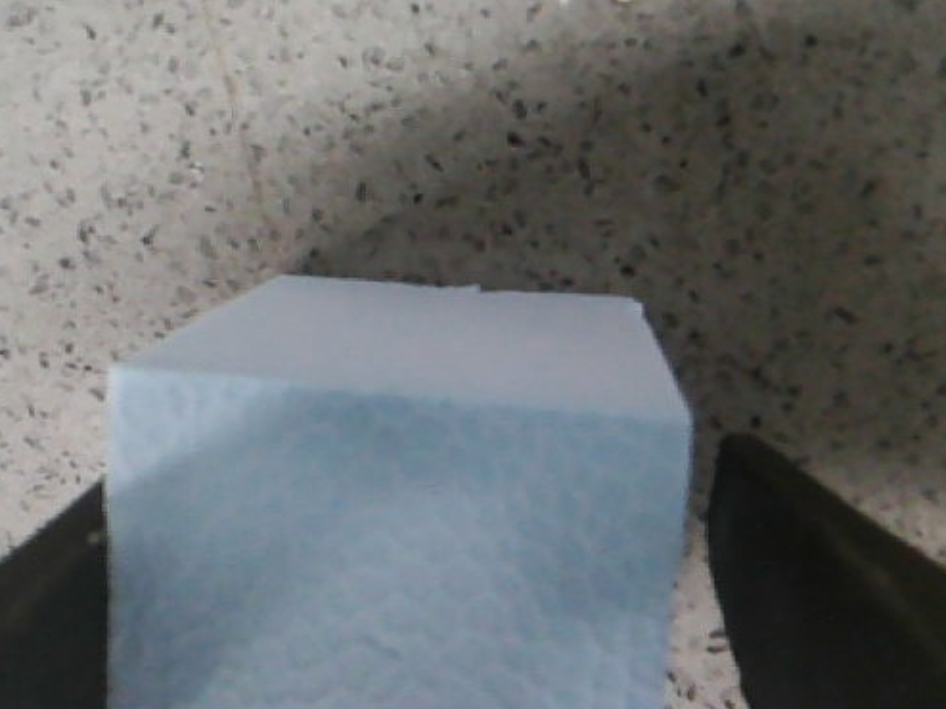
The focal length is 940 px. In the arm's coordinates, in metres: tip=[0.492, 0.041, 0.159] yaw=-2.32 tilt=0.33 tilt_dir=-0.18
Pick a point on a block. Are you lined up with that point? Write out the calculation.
Block: at (399, 537)
Where the gripper would land: (453, 522)
Error right in the picture ~ -0.002 m
Error up in the picture ~ 0.005 m
Picture right, in the arm's axes = (cos(yaw), sin(yaw)) = (cos(-2.32), sin(-2.32)) = (-0.681, -0.732)
Picture up, in the arm's axes = (-sin(yaw), cos(yaw)) = (0.732, -0.681)
Move = error right * picture right + error up * picture up = -0.002 * (-0.681, -0.732) + 0.005 * (0.732, -0.681) = (0.005, -0.002) m
Goal = tip + move = (0.492, 0.041) + (0.005, -0.002) = (0.497, 0.039) m
Length of the move = sqrt(0.005**2 + (-0.002)**2) = 0.005 m
Lined up (within 0.02 m)? 0.005 < 0.02, so yes
